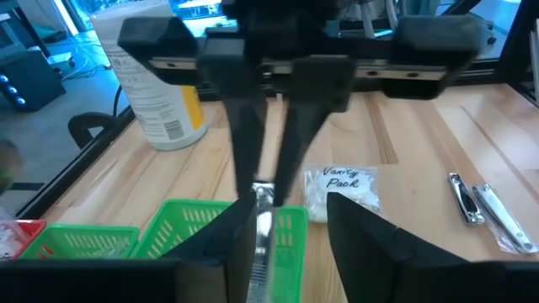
**what's the forward distance to the red basket located at x=32, y=226 from the fingertips along the gripper's axis
Round it.**
~14cm

**what's the forward distance to the green basket located at x=66, y=241 from the fingertips along the gripper's axis
Round it.**
~14cm

**Along the gripper's own up/down axis, how far is the green basket located at x=66, y=241 from the gripper's pointing line? Round it.**
down by 13cm

**what in-plane offset gets the end effector aligned with the red basket located at x=32, y=226 in the wrist cam view
Round it.**
left by 26cm and down by 11cm

**How far left or right should I steer the arm to line up with the green basket located at x=66, y=241? Round it.**
left by 23cm

